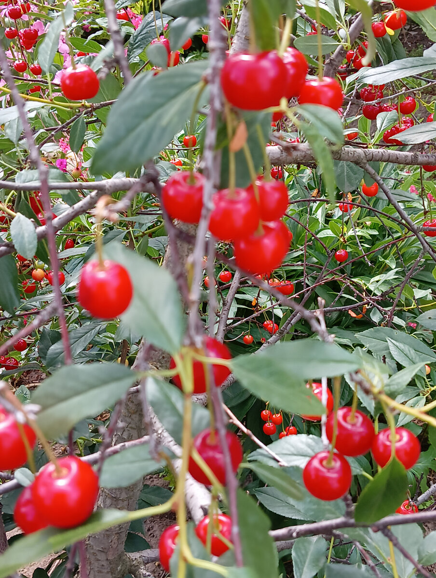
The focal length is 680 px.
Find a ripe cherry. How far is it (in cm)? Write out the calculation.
Location: (65, 492)
Endpoints: (50, 525), (80, 459)
Apparent size = √((80 − 50)² + (525 − 459)²) = 72 px
Actual size ≈ 2.2 cm
Depth = focal length × actual size / apparent size = 680 × 2.2 / 72 = 20.8 cm
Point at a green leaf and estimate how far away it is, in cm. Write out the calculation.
Location: (292, 372)
Endpoints: (239, 380), (360, 361)
Apparent size = √((360 − 239)² + (380 − 361)²) = 122 px
Actual size ≈ 3.9 cm
Depth = focal length × actual size / apparent size = 680 × 3.9 / 122 = 21.7 cm
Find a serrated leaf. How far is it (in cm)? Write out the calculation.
Location: (23, 236)
Endpoints: (17, 213), (29, 258)
Apparent size = √((29 − 17)² + (258 − 213)²) = 47 px
Actual size ≈ 2.5 cm
Depth = focal length × actual size / apparent size = 680 × 2.5 / 47 = 36.2 cm
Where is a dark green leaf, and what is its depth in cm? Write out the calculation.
Location: (383, 493)
Endpoints: (358, 522), (403, 466)
Apparent size = √((403 − 358)² + (522 − 466)²) = 72 px
Actual size ≈ 2.7 cm
Depth = focal length × actual size / apparent size = 680 × 2.7 / 72 = 25.5 cm
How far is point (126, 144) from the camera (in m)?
0.221
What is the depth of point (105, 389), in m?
0.213
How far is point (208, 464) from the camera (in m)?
0.221
